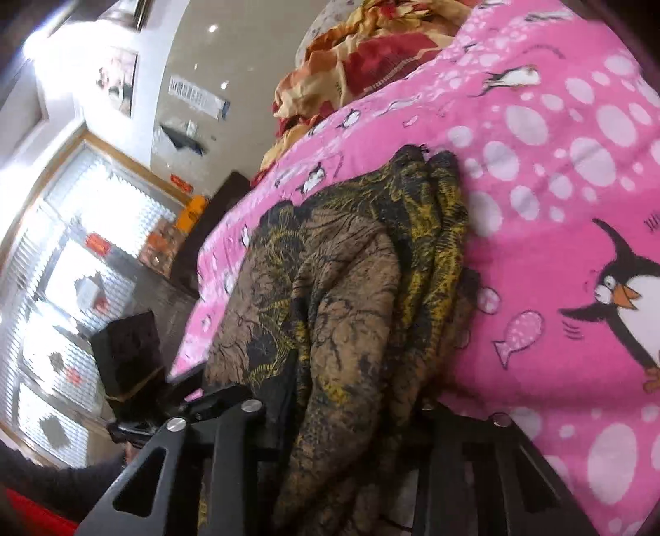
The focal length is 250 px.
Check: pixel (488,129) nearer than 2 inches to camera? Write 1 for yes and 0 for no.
0
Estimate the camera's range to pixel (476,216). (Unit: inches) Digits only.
3.7
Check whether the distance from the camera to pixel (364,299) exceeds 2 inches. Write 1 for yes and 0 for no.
1
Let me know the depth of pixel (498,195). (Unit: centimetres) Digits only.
8.4
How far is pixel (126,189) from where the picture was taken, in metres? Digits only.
1.765
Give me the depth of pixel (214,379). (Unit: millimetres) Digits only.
191
